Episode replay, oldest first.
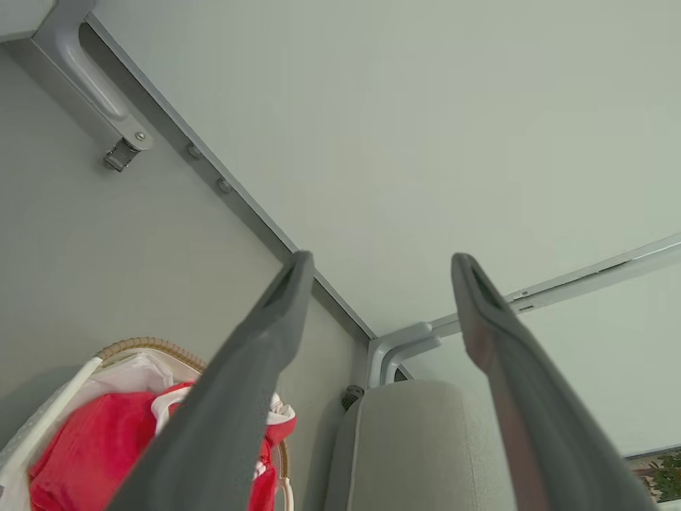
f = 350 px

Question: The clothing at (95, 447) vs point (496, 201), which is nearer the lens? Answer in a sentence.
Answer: Of the clothing at (95, 447) and point (496, 201), the one in front from the camera's view is the clothing at (95, 447).

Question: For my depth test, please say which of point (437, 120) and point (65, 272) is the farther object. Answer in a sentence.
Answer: Checking point (437, 120) against point (65, 272), the farther from the camera turns out to be point (437, 120).

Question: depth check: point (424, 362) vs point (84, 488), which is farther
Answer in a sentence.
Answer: Comparing point (424, 362) with point (84, 488), the object at greater depth is point (424, 362).

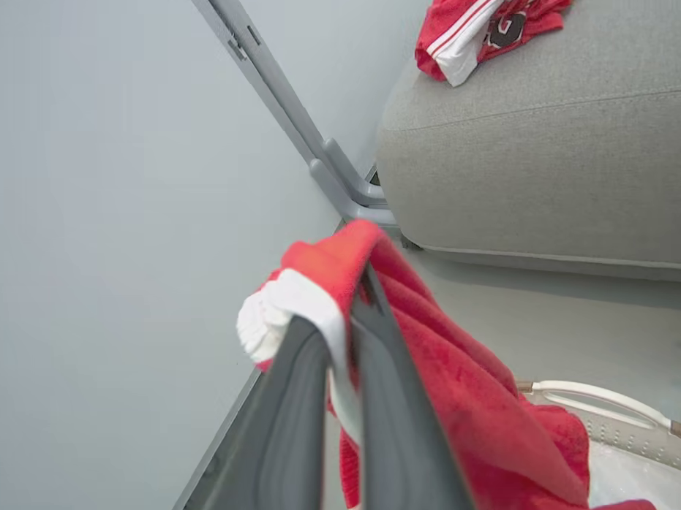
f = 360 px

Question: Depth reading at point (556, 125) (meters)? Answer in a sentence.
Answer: The camera is separated from point (556, 125) by 0.395 meters.

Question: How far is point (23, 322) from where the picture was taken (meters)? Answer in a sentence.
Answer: Point (23, 322) sits 0.447 meters from the camera.

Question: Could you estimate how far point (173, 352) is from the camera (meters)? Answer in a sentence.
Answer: From the lens, point (173, 352) is about 0.603 meters away.

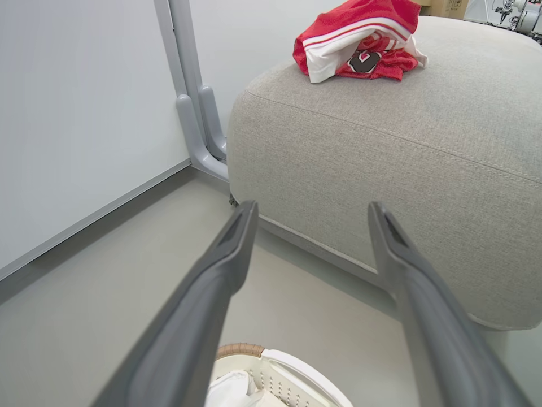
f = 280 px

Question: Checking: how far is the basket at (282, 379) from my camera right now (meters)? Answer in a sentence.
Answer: The photo places the basket at (282, 379) at a depth of 0.340 meters.

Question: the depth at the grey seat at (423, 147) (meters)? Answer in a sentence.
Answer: The grey seat at (423, 147) has a depth from the camera of 0.321 meters.

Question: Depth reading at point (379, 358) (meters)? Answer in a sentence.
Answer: The distance from the camera to point (379, 358) comes out to 0.443 meters.

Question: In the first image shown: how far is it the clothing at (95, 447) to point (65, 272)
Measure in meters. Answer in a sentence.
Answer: The direct distance between the clothing at (95, 447) and point (65, 272) works out to 0.273 meters.

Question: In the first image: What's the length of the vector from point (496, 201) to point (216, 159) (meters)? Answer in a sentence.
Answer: Point (496, 201) and point (216, 159) sit about 0.612 meters from each other.

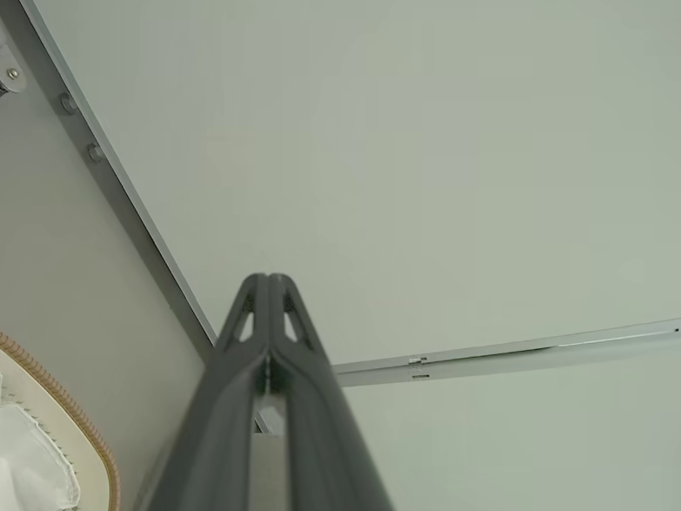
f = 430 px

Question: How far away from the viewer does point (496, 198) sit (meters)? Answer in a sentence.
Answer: Point (496, 198) is at a depth of 0.769 meters.

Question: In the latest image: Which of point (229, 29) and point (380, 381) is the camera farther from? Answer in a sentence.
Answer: Of point (229, 29) and point (380, 381), the more remote from the camera is point (380, 381).

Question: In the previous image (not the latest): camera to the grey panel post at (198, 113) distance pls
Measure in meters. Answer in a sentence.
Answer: The grey panel post at (198, 113) sits 0.757 meters from the camera.

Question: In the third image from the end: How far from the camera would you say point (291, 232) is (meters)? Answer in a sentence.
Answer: Point (291, 232) appears at a camera distance of 0.778 meters.

